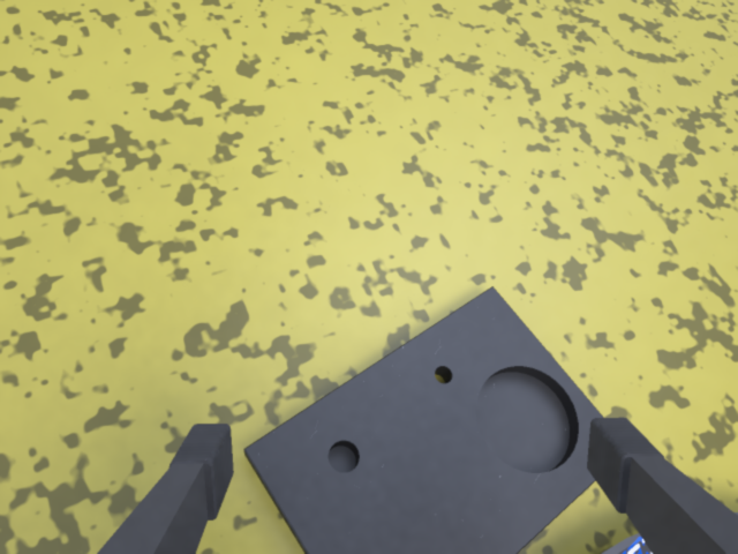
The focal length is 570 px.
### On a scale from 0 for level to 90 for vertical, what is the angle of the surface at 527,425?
0 deg

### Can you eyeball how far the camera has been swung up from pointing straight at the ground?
29 deg

